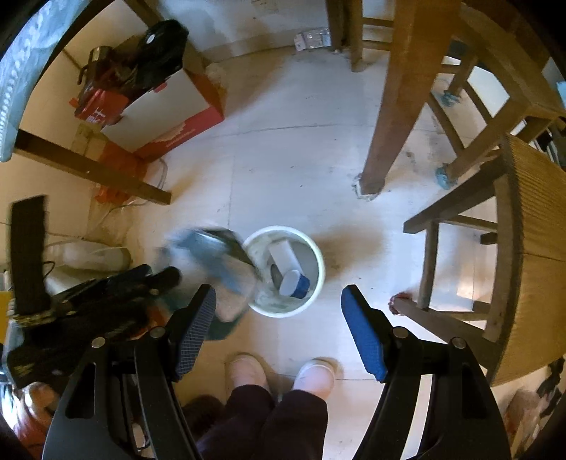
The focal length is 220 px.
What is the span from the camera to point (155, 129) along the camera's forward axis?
0.61 metres

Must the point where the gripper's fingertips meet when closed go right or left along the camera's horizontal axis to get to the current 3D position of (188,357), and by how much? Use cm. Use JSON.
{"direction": "left", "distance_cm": 3.6}

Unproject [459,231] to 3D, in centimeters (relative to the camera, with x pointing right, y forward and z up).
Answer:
(53.9, 47.6, 0.6)

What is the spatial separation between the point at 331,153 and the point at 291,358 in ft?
1.99

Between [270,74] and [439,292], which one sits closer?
[439,292]

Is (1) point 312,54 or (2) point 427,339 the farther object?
(1) point 312,54

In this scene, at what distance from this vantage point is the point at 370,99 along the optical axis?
1.919 ft

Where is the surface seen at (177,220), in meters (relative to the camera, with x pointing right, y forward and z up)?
(-0.337, 0.693, 0.047)

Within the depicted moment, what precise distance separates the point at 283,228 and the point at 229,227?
0.26m

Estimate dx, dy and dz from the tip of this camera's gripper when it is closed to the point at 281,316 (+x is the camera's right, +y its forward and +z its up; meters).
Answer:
(0.008, 0.269, -0.121)

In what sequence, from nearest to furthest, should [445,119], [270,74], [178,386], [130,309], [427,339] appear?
[130,309] < [445,119] < [427,339] < [178,386] < [270,74]

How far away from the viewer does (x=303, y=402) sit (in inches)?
15.68

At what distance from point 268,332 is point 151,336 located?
1.835ft

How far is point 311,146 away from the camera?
2.010 ft

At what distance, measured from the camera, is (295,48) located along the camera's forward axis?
2.253 ft

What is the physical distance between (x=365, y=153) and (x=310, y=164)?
0.560 ft

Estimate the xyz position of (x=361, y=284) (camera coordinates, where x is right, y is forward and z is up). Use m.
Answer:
(0.224, 0.534, -0.133)

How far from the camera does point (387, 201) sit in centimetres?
54.1

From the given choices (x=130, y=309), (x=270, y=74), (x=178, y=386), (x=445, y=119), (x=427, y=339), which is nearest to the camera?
(x=130, y=309)

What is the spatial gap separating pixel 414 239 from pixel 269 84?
2.384ft

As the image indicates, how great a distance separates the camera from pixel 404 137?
0.833 ft

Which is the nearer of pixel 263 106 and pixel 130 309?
pixel 130 309

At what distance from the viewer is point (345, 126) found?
1.950 feet

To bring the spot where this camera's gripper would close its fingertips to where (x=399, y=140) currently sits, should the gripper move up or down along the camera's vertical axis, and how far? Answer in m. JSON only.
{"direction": "up", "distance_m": 0.178}

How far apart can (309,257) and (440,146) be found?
0.57 meters

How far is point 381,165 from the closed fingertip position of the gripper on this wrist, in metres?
0.36

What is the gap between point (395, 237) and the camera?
526 mm
